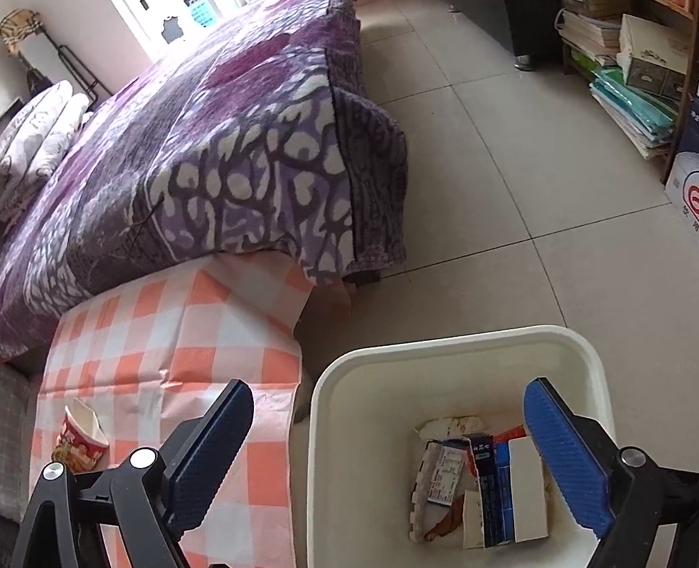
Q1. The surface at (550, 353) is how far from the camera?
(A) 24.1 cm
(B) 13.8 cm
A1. (A)

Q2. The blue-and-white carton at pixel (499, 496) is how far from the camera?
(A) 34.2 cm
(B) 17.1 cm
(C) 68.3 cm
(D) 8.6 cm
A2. (A)

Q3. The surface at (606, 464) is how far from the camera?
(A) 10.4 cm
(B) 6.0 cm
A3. (B)

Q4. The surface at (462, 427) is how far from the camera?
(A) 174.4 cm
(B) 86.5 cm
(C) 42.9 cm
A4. (C)

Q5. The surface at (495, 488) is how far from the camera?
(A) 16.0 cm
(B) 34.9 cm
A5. (B)

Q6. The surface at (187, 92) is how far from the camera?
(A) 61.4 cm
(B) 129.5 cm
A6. (A)

